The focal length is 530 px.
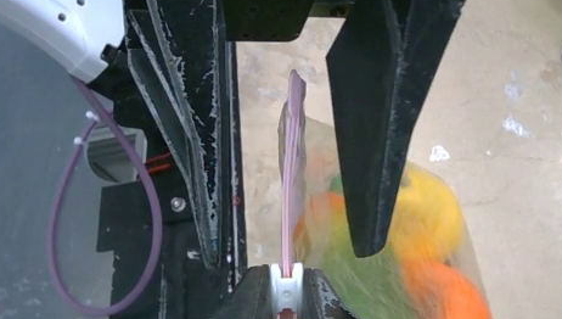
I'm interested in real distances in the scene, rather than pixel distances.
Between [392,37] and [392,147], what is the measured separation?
3.0 cm

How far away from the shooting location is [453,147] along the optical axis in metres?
0.466

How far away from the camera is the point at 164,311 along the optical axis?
454 millimetres

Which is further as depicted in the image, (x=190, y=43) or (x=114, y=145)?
(x=114, y=145)

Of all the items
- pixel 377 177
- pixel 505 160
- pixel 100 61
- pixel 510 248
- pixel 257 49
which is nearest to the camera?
pixel 377 177

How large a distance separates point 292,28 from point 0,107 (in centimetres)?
53.4

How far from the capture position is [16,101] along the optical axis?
1.980ft

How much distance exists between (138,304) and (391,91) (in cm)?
38.1

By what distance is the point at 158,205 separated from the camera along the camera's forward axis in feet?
1.597

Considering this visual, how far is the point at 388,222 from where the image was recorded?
155 mm

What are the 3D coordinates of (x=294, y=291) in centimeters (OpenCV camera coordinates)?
(0.4, 3.4, 13.8)

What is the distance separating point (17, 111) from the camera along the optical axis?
1.956 ft

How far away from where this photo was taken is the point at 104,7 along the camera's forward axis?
0.391m

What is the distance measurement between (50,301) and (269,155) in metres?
0.238

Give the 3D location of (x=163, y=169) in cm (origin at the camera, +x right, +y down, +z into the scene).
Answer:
(-11.2, 1.0, 51.0)

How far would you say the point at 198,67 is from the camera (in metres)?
0.124

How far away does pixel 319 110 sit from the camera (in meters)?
0.515

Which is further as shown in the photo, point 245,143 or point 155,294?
point 245,143

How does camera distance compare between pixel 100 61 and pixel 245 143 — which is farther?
pixel 245 143

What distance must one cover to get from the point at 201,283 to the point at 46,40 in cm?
23.0

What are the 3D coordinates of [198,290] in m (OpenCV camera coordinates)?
(-0.070, 0.112, 0.458)

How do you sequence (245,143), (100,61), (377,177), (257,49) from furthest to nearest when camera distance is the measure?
(257,49), (245,143), (100,61), (377,177)

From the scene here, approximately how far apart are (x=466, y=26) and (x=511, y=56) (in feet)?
0.183
